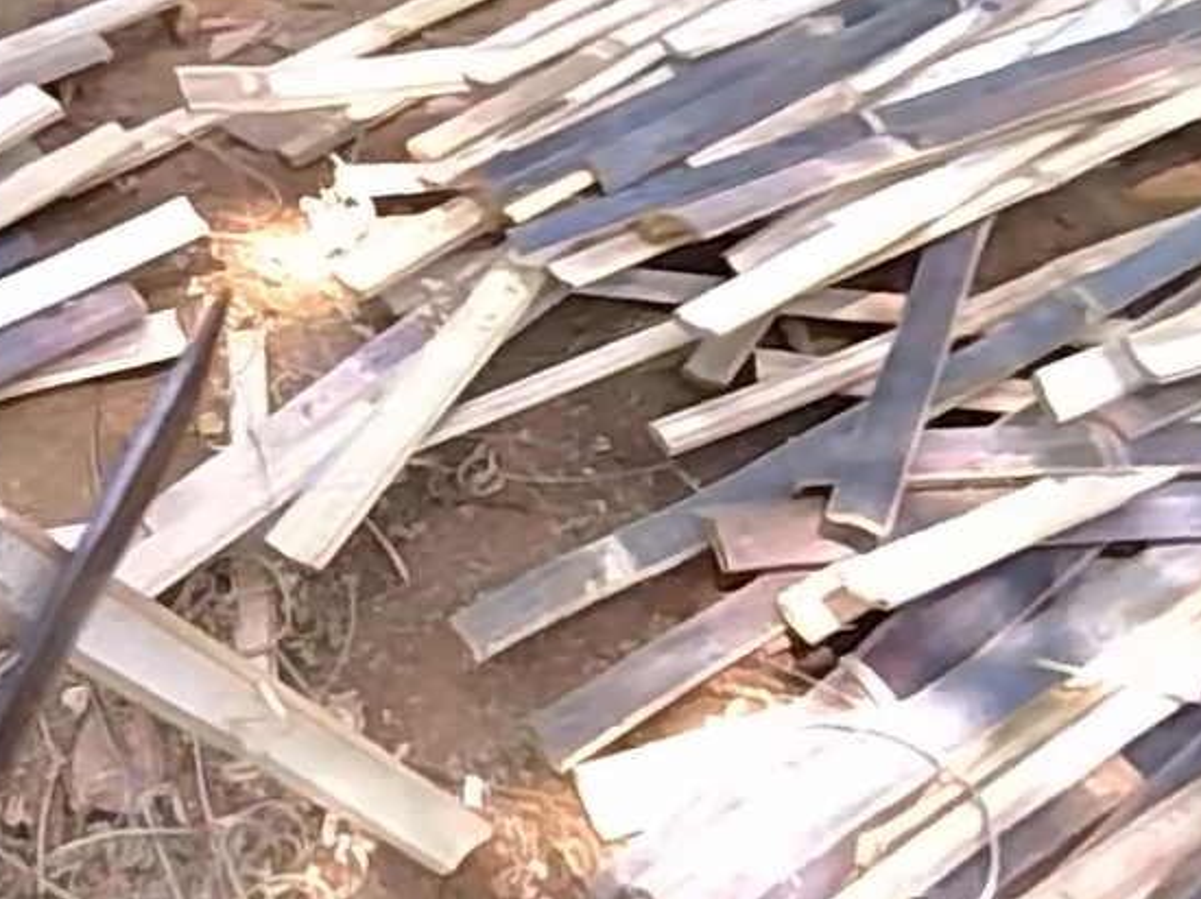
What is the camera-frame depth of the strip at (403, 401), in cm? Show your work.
Edges: (533, 267), (285, 561)
True size across the line of sight ≈ 21.1 cm
Apparent size = √((533 − 285)² + (561 − 267)²) = 385 px
Focal length ≈ 1440 px
Distance from the camera = focal length × true size / apparent size = 1440 × 21.1 / 385 = 78.9 cm
